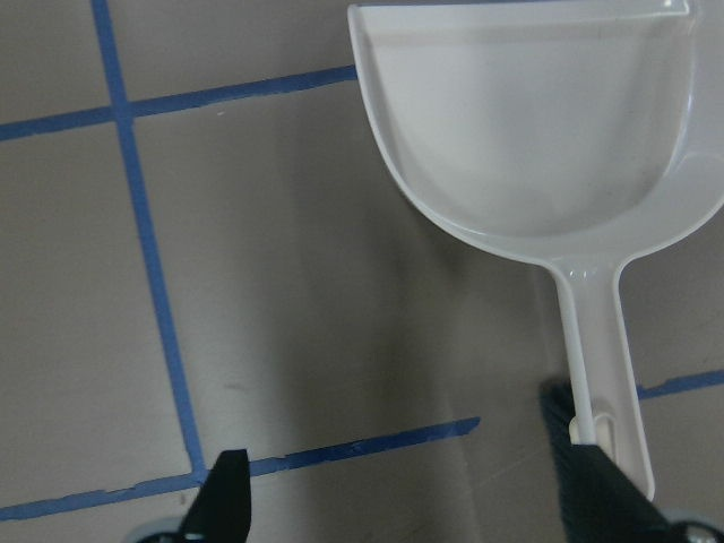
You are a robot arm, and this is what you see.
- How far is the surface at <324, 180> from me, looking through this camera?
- Around 0.337 m.
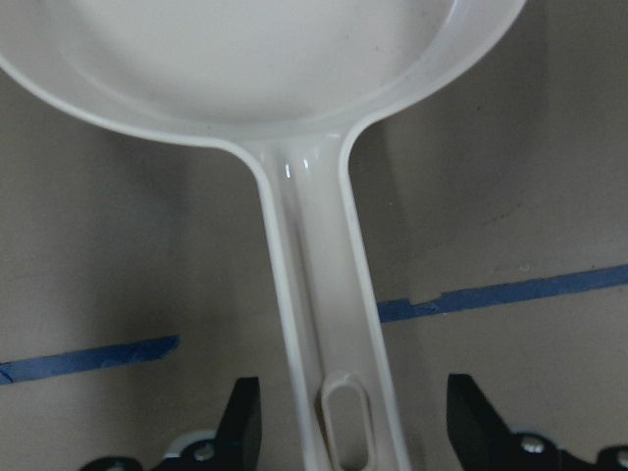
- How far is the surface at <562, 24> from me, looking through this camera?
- Around 0.215 m.
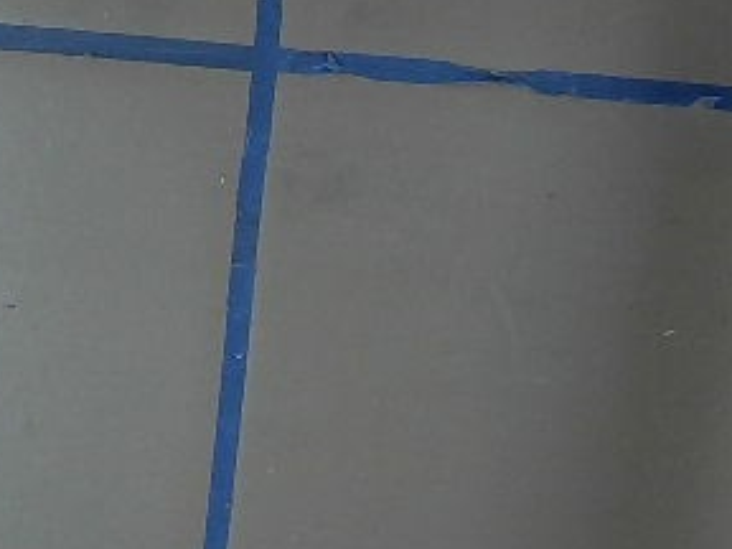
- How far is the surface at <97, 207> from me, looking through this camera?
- Around 0.468 m.
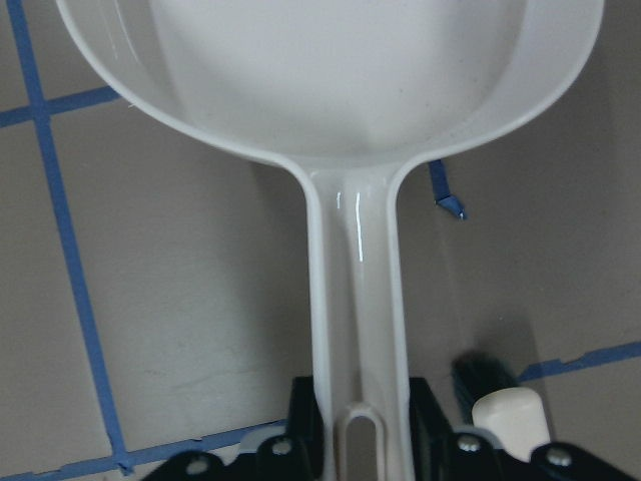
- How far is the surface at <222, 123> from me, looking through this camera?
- Around 0.215 m.
